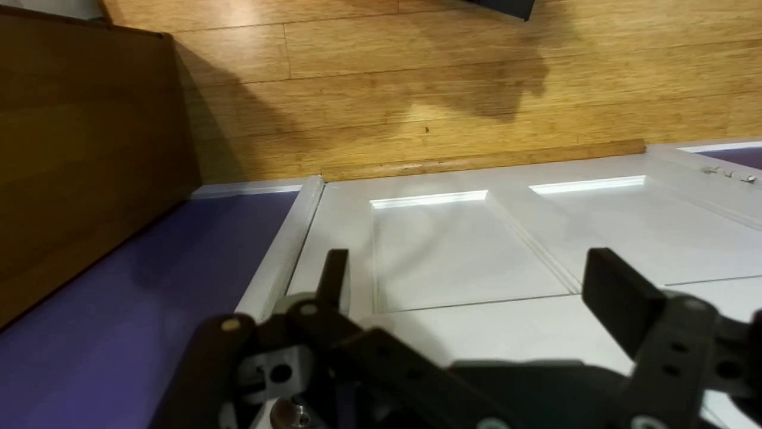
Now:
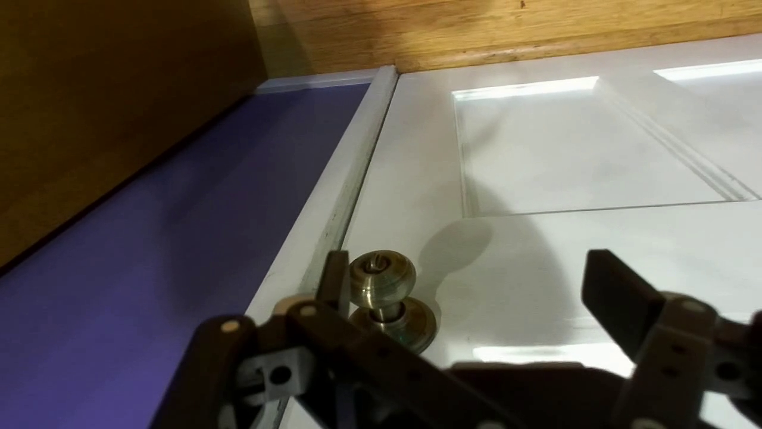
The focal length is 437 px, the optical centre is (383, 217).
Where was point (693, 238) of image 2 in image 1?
[542, 324]
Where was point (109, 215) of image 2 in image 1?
[41, 323]
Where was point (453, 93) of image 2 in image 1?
[371, 201]
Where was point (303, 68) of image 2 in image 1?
[237, 176]
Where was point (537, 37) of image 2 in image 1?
[441, 155]
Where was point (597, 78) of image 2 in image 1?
[487, 191]
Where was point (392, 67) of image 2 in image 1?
[318, 176]
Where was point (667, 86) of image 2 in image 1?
[537, 199]
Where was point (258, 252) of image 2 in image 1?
hidden
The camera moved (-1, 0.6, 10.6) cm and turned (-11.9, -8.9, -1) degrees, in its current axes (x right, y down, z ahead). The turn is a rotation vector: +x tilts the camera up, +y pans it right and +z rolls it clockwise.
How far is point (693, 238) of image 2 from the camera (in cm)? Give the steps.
Match in image 1: (542, 324)
Lens distortion: small
With the camera's turn undone = (542, 324) rotated by (11.9, 8.9, 1) degrees = (617, 239)
Disparity in x = 617 − 693 = -76 px
Pixels from centre = 617 − 383 = 234 px
Depth = (focal length × move right − pixels from centre × move ahead) ÷ disparity = (437 × (-1) − 234 × 10.6) ÷ (-76) = (-437 − 2480.4) ÷ (-76) = -2917.4 ÷ (-76) = 38.4 cm
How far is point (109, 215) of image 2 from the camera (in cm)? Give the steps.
Match in image 1: (41, 323)
Lens distortion: small
With the camera's turn undone = (41, 323) rotated by (11.9, 8.9, 1) degrees = (145, 220)
Disparity in x = 145 − 109 = 36 px
Pixels from centre = 145 − 383 = -238 px
Depth = (focal length × move right − pixels from centre × move ahead) ÷ disparity = (437 × (-1) − (-238) × 10.6) ÷ 36 = (-437 − (-2522.8)) ÷ 36 = 2085.8 ÷ 36 = 57.9 cm
